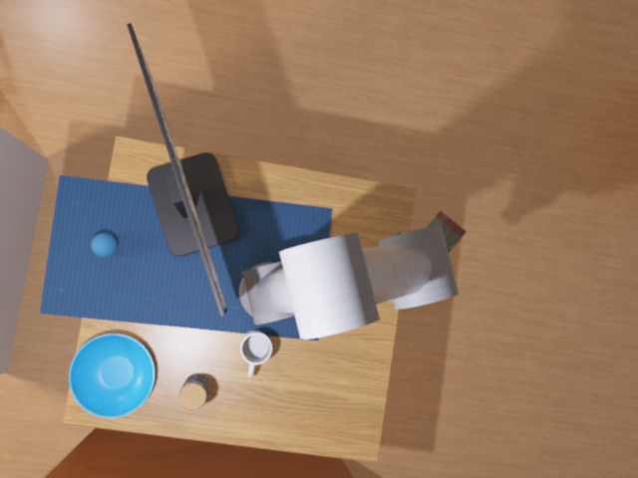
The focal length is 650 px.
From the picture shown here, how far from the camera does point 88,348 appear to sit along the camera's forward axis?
4.766ft

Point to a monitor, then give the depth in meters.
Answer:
(201, 190), 1.541 meters

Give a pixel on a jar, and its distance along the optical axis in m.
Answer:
[194, 391], 1.367 m

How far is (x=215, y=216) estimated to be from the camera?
1.541 meters

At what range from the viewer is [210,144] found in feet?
7.251

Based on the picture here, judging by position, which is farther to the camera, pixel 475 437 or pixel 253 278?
pixel 475 437

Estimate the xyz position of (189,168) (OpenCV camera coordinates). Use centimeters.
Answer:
(-30.5, -16.6, 154.2)

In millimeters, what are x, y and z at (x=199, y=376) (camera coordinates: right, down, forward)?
(-267, 310, 1463)

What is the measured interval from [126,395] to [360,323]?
0.890 meters

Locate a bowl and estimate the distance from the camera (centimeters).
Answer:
(112,375), 149.1 centimeters

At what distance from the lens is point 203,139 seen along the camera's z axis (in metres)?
2.209

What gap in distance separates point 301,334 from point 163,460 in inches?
42.47

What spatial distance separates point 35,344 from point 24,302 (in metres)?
0.139

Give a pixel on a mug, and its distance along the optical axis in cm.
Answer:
(255, 349), 153.5 cm

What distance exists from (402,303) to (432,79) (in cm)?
150.6

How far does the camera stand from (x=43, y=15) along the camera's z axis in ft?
7.128

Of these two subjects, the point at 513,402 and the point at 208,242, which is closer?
the point at 208,242

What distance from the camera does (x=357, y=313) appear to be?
2.580 ft

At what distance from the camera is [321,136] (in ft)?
7.418

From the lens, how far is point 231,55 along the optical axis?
7.360ft

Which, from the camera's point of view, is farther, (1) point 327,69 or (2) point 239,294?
(1) point 327,69
